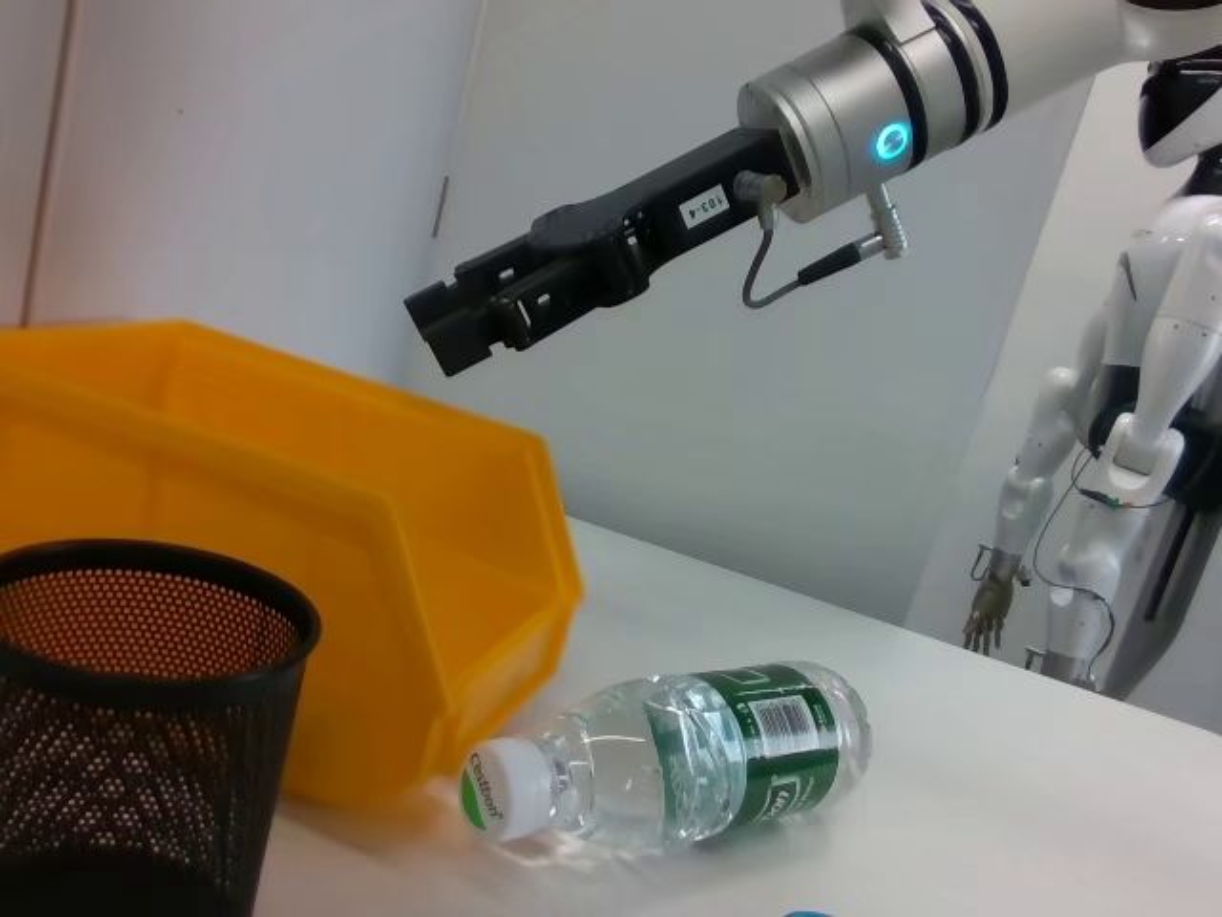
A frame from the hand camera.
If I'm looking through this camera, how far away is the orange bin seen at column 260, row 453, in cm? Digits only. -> 37.2
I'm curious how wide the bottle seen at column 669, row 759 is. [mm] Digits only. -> 60
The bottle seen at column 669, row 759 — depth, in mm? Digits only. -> 410
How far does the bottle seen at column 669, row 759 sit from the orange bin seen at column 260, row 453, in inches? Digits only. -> 6.9
